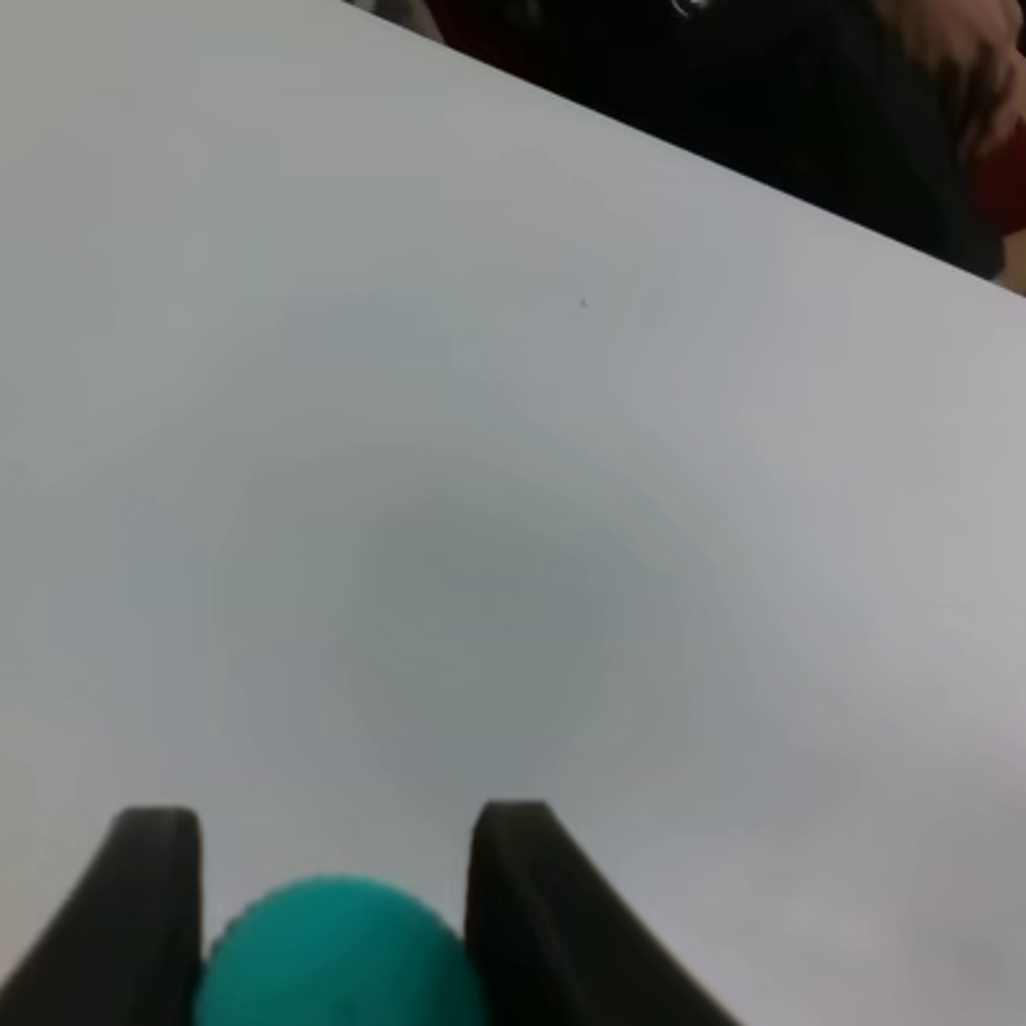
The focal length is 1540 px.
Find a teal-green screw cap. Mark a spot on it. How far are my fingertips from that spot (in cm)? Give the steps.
Where the fingertips would meet: pixel (337, 917), depth: about 12.4 cm
Teal-green screw cap: pixel (339, 1004), depth: about 10.4 cm
Ahead = object depth - fingertip depth = 10.4 - 12.4 = -2.0 cm
Right of the fingertips: about 0.0 cm
Down from the fingertips: about 0.1 cm
Total distance = sqrt(ahead^2 + right^2 + down^2) = sqrt((-2.0)^2 + 0.0^2 + 0.1^2) = 2.0 cm
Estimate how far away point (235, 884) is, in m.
0.418
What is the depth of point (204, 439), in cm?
51.4
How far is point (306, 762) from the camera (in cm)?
44.4
